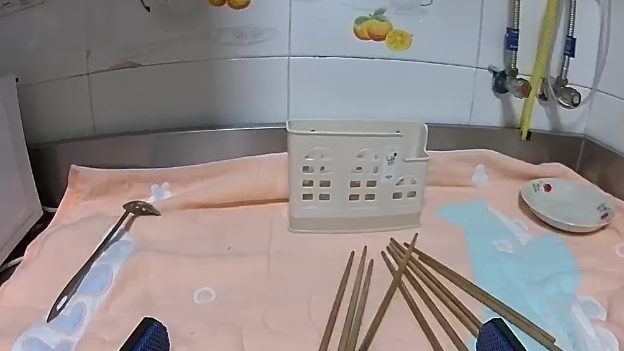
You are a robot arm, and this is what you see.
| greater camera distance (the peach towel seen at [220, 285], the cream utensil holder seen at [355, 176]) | cream utensil holder |
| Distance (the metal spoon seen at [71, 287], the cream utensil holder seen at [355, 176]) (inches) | 15.1 |
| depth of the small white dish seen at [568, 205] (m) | 0.611 |
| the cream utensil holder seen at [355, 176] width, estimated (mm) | 189 |
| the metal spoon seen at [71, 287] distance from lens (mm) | 377 |
